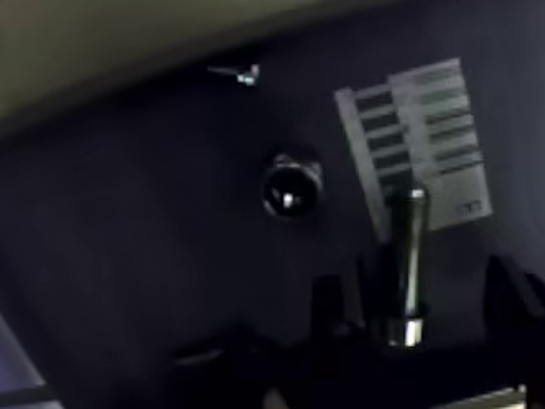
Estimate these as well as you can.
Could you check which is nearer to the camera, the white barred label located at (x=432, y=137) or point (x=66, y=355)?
The white barred label located at (x=432, y=137), by the look of it.
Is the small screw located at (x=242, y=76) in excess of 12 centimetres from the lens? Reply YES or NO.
YES
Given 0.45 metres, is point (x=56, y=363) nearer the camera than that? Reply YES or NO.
YES
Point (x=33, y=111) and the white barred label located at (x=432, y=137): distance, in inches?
Roughly 4.6 inches.
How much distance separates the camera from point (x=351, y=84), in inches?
Around 6.7 inches.
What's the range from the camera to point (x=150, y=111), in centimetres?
It's about 17.8 centimetres away.
